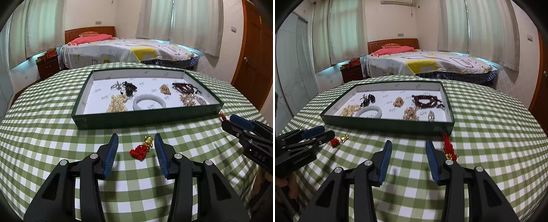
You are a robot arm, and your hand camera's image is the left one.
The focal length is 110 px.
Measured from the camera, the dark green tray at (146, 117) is 168 mm away.
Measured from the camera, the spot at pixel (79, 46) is 941 mm away.
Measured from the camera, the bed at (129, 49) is 504 mm away.
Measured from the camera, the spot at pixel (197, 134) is 169 mm away.
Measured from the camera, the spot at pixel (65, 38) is 1438 mm away.
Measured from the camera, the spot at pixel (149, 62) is 630 mm away.
